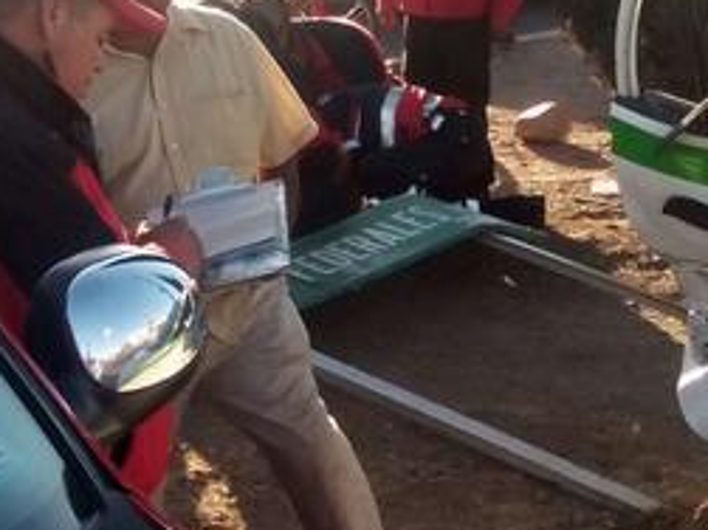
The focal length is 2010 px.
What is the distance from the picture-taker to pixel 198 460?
19.9 ft

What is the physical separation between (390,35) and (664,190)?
9660 mm

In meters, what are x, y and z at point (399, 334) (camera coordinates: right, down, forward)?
(0.16, 0.25, 7.22)

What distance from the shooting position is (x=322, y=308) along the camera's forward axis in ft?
23.9

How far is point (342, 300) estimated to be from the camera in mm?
7457

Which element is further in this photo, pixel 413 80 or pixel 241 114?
pixel 413 80

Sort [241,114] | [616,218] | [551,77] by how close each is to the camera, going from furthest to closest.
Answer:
1. [551,77]
2. [616,218]
3. [241,114]

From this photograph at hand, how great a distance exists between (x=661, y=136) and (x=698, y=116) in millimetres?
107

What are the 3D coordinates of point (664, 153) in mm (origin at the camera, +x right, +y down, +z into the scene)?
(702, -253, 4510)

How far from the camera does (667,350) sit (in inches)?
273

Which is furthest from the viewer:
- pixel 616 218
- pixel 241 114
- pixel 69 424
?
pixel 616 218

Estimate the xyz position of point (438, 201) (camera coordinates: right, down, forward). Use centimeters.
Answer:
(33, -25, 779)

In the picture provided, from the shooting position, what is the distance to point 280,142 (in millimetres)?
4548

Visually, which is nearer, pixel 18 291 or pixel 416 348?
pixel 18 291

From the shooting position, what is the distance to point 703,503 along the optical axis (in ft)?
17.2

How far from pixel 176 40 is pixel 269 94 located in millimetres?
266

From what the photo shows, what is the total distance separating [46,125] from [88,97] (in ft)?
2.15

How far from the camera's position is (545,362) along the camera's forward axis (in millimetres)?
6869

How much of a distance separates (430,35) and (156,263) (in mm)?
6765

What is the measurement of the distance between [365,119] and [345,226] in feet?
2.48

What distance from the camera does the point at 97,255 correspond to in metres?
2.60

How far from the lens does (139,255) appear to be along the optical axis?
2583 mm

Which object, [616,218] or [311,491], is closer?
[311,491]
